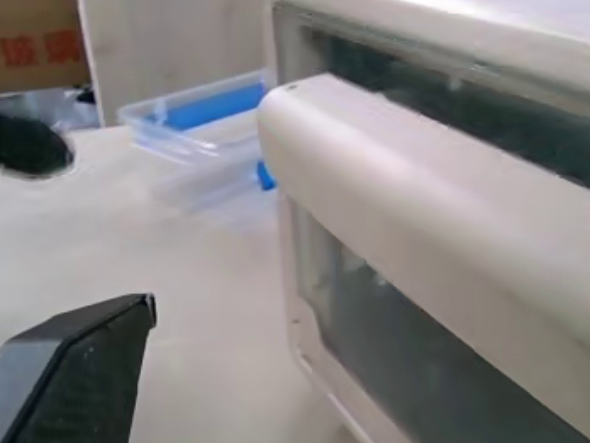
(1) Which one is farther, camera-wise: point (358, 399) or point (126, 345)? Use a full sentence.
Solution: Comparing point (126, 345) and point (358, 399), the more distant object is point (358, 399).
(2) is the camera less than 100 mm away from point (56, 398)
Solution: yes
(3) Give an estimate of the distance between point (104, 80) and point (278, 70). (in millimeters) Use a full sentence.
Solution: The distance of point (104, 80) from point (278, 70) is about 792 mm.
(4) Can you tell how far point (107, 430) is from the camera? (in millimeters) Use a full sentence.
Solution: Seen from the camera, point (107, 430) lies at a depth of 85 mm.
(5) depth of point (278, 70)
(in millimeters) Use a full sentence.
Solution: The distance from the camera to point (278, 70) is 242 mm.
